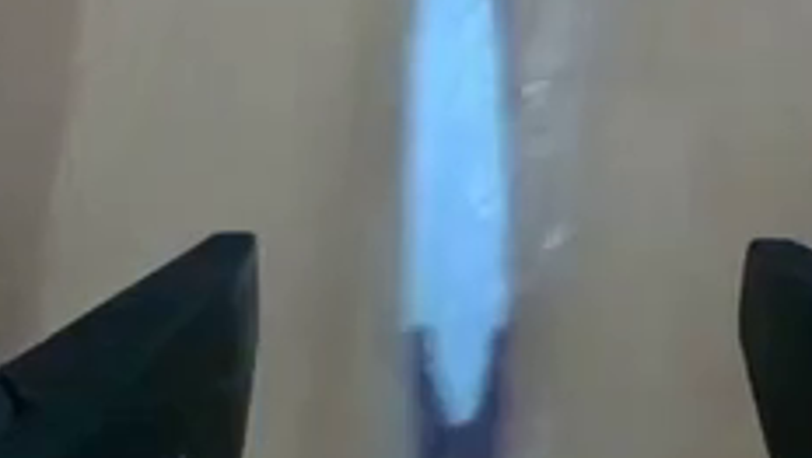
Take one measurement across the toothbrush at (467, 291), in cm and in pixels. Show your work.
Real span ≈ 1.4 cm
Edges: (404, 291), (509, 291)
Span in the image = 509 − 404 = 105 px
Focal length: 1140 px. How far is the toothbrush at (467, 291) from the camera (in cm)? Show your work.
Depth = focal length × real span / span in the image = 1140 × 1.4 / 105 = 15.2 cm
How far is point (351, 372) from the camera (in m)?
0.154
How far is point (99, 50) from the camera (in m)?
0.171
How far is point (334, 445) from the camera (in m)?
0.153
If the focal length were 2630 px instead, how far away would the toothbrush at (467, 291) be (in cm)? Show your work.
Depth = focal length × real span / span in the image = 2630 × 1.4 / 105 = 35.1 cm
